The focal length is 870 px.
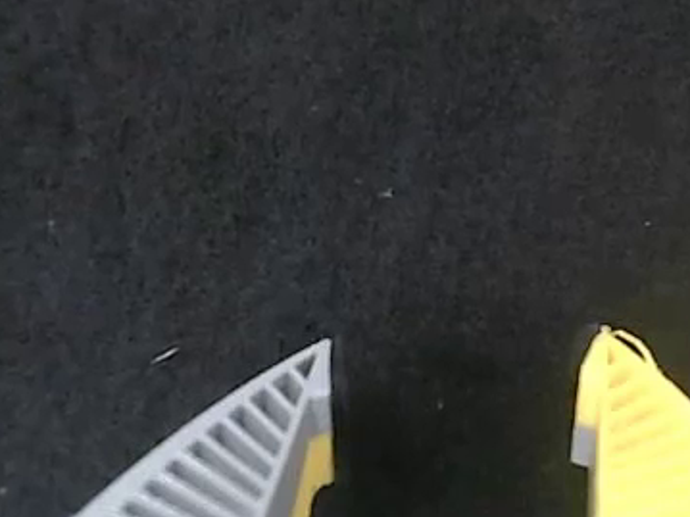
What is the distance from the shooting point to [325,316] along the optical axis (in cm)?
13.7

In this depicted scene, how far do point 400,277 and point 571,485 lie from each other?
0.042 metres

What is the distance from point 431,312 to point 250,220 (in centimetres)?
3.2

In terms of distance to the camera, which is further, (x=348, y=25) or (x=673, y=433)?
(x=348, y=25)

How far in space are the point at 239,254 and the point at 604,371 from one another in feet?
0.190

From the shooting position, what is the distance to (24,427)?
0.445 ft

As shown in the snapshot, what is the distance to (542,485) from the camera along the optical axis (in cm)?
13.7

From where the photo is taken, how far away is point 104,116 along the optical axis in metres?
0.137

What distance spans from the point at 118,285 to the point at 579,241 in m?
0.073

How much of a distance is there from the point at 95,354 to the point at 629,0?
0.333 ft

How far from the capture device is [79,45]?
5.42 inches

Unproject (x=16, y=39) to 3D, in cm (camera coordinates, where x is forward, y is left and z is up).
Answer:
(13.8, 5.1, 3.4)

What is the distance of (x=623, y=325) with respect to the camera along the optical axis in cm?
13.8

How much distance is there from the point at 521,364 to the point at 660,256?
0.093 ft

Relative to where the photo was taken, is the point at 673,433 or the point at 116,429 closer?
the point at 673,433

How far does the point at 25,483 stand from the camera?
0.444ft

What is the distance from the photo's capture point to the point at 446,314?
138 millimetres

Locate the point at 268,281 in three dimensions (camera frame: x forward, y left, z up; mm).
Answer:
(137, 12, -4)

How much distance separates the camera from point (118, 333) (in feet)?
0.447

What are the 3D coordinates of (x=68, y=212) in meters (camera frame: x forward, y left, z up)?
(0.137, 0.042, 0.007)

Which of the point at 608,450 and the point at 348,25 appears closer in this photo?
the point at 608,450
